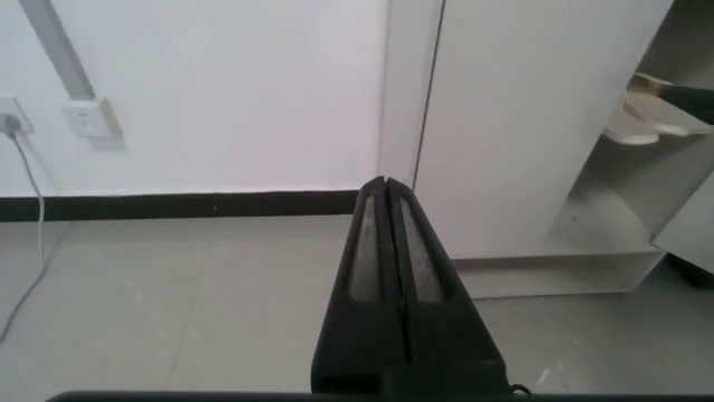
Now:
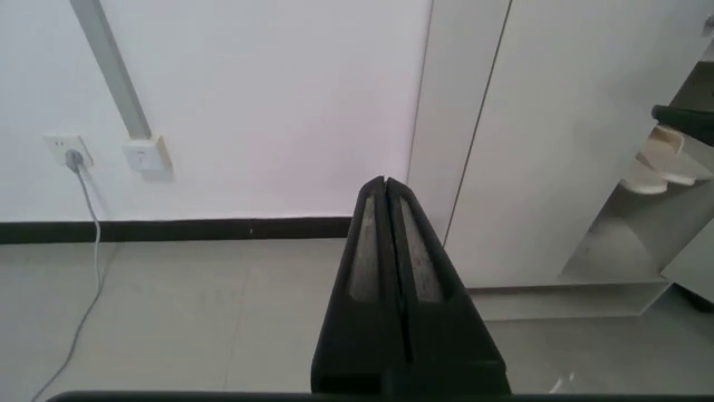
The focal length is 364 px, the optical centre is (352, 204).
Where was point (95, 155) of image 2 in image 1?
[34, 120]
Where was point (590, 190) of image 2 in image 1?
[571, 137]
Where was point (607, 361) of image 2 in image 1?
[597, 339]
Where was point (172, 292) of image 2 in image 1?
[123, 271]
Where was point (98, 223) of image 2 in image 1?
[43, 199]
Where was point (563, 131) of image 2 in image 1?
[536, 60]
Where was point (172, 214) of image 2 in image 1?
[126, 189]
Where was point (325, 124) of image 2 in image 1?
[285, 83]
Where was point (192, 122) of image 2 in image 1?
[138, 80]
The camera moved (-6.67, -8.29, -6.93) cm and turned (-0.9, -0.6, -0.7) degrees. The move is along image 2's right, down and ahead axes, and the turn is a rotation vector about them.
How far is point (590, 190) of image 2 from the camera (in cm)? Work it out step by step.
Same point in image 1: (571, 137)
Lens distortion: small
Corrected for the turn = (571, 137) rotated by (0.9, 0.6, 0.7) degrees = (578, 133)
Shift in y = 133 - 190 = -57 px
Pixels from centre = 133 - 204 = -71 px
Depth = (focal length * move down - pixels from centre * move ahead) / shift = (364 * (-8.29) - (-71) * (-6.93)) / (-57) = (-3017.56 - 492.03) / (-57) = -3509.59 / (-57) = 61.6 cm
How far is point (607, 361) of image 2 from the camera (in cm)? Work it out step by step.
Same point in image 1: (597, 339)
Lens distortion: small
Corrected for the turn = (597, 339) rotated by (0.9, 0.6, 0.7) degrees = (600, 336)
Shift in y = 336 - 361 = -25 px
Pixels from centre = 336 - 204 = 132 px
Depth = (focal length * move down - pixels from centre * move ahead) / shift = (364 * (-8.29) - 132 * (-6.93)) / (-25) = (-3017.56 - (-914.76)) / (-25) = -2102.8 / (-25) = 84.1 cm
